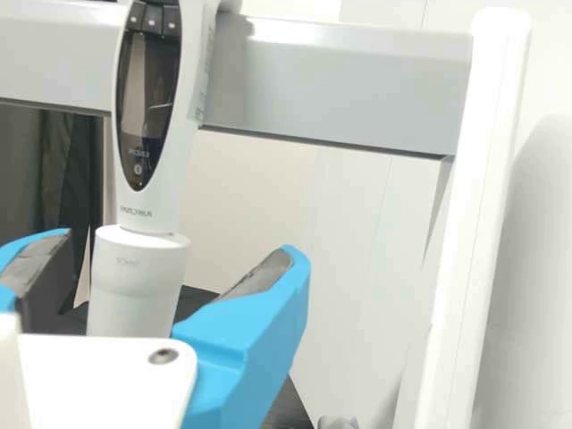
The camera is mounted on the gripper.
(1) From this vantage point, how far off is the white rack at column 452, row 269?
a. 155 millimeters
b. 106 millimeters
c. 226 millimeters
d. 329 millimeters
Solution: a
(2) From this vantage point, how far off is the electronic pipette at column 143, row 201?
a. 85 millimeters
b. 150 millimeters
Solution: b
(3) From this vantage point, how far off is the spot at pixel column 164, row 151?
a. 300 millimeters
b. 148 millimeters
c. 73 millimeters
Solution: b
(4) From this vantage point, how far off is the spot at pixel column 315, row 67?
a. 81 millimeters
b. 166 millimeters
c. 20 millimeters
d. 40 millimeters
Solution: b
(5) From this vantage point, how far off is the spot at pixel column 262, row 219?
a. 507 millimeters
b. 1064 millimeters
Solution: b
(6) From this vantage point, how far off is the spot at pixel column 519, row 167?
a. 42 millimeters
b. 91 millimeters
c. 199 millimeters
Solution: c
